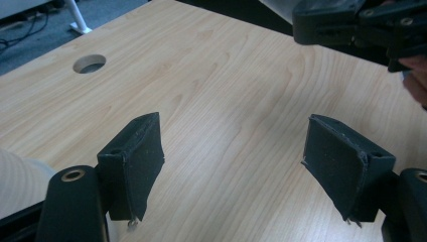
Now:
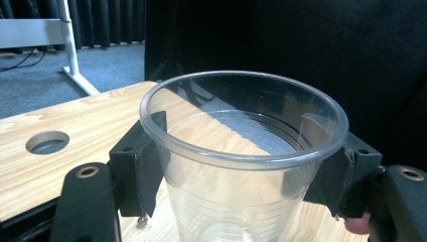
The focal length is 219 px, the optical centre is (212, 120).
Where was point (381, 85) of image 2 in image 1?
out of view
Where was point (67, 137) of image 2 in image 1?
[104, 58]
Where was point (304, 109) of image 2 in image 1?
out of view
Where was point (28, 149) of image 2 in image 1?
[77, 71]
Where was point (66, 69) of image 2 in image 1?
[74, 25]
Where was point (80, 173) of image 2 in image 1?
on the gripper
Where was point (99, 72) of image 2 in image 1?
[104, 21]
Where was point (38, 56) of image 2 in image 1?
[43, 19]
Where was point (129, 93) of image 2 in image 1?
[143, 12]
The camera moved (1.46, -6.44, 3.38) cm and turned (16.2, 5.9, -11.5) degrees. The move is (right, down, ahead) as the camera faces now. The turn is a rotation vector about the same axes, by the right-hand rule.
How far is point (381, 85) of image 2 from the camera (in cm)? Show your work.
Match in image 1: out of view, so can't triangulate
Depth by eye ≈ 83.4 cm
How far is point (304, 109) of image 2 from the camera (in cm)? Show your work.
Match in image 1: out of view, so can't triangulate
Depth by eye ≈ 10.5 cm
